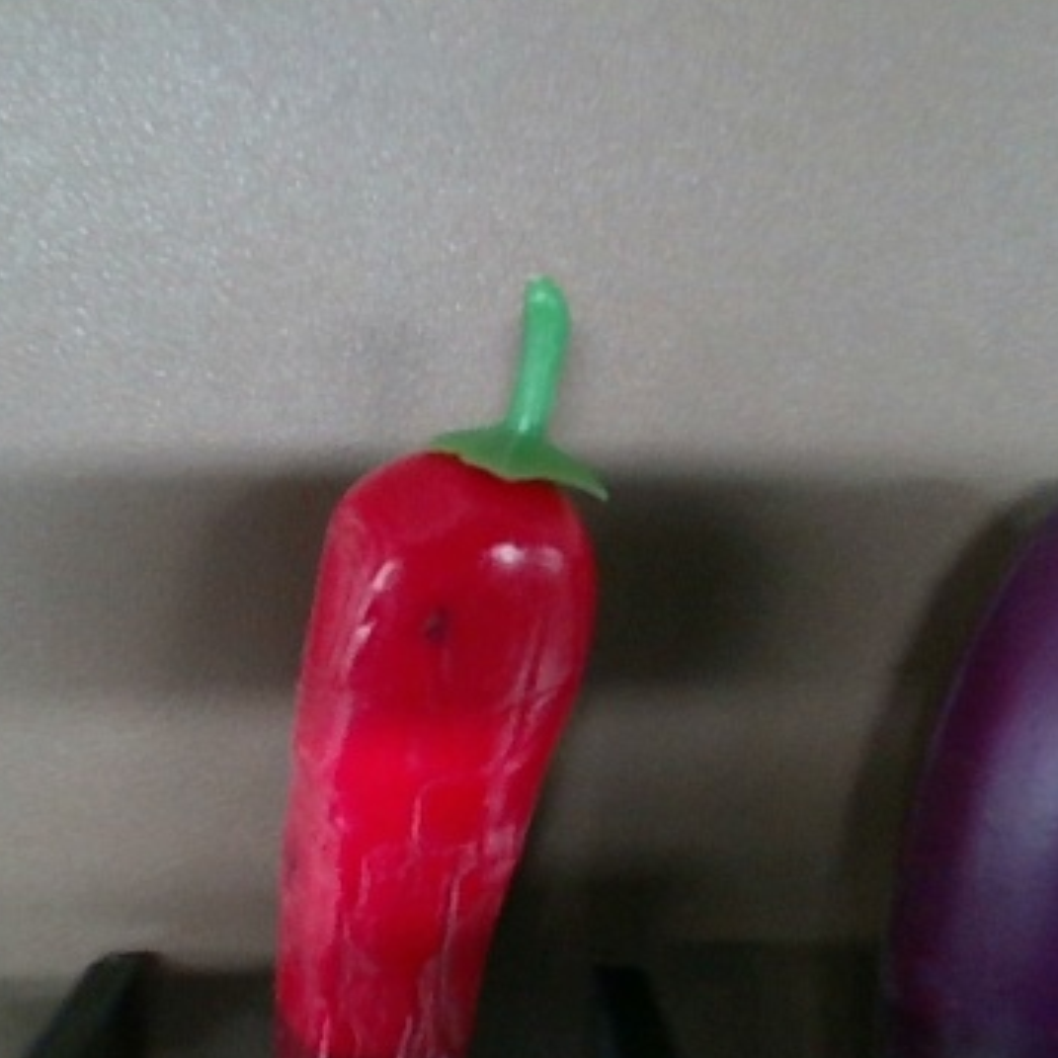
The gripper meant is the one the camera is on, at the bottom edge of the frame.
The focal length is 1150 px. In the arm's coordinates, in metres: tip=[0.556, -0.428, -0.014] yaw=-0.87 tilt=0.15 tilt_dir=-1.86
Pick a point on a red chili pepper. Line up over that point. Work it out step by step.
Red chili pepper: pixel (425, 843)
Where the gripper would land: (366, 1019)
Error right in the picture ≈ 0.008 m
Error up in the picture ≈ 0.042 m
Picture right, in the arm's axes = (cos(yaw), sin(yaw)) = (cos(-0.87), sin(-0.87)) = (0.645, -0.764)
Picture up, in the arm's axes = (-sin(yaw), cos(yaw)) = (0.764, 0.645)
Move = error right · picture right + error up · picture up = 0.008 · (0.645, -0.764) + 0.042 · (0.764, 0.645) = (0.037, 0.021) m
Target = tip + move = (0.556, -0.428) + (0.037, 0.021) = (0.593, -0.407) m
Distance to move = √(0.037² + 0.021²) = 0.043 m
Lined up before the move (within 0.02 m)? 0.043 ≥ 0.02, so no
